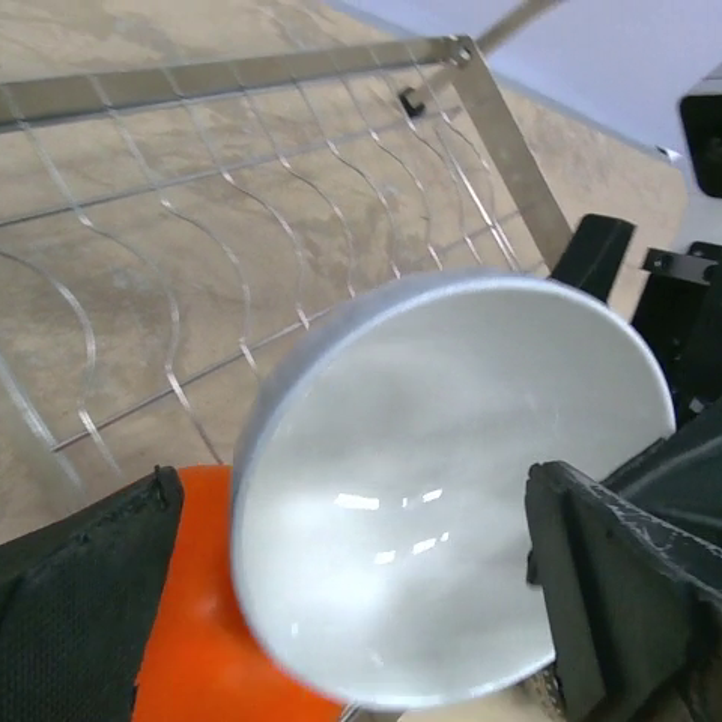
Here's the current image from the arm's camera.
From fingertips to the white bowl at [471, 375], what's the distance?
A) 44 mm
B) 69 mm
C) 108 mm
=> A) 44 mm
